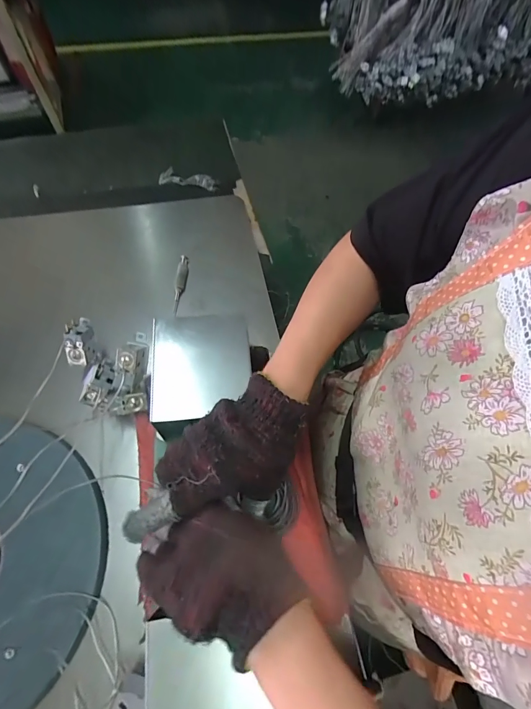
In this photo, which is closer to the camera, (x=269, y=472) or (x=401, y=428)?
(x=401, y=428)

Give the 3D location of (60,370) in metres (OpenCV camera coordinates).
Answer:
(-0.267, 0.021, 0.472)

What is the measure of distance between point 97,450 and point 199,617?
0.261 m

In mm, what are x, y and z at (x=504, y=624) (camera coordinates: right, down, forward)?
(117, 133, 178)

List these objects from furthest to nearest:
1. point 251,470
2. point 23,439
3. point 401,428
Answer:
point 23,439 → point 251,470 → point 401,428

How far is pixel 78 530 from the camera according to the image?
409 millimetres

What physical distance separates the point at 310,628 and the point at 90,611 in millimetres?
243

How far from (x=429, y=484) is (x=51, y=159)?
3.458ft

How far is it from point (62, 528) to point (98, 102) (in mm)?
1648

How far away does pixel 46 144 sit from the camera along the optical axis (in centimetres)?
84.3

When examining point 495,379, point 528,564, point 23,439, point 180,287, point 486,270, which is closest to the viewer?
point 528,564

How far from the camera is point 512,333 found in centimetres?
20.6

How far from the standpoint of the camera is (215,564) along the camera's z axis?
27.6 centimetres

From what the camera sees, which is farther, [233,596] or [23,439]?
[23,439]

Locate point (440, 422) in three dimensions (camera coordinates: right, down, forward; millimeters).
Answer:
(110, 43, 227)

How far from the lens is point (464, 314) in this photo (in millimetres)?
230

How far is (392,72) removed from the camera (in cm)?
194.8

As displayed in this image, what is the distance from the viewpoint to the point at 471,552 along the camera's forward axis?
194 mm

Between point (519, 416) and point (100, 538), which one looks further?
point (100, 538)

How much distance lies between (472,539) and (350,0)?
2.815 m

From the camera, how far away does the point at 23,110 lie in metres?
1.522

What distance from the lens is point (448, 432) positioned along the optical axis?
8.78 inches

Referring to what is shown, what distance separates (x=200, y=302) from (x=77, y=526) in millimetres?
329
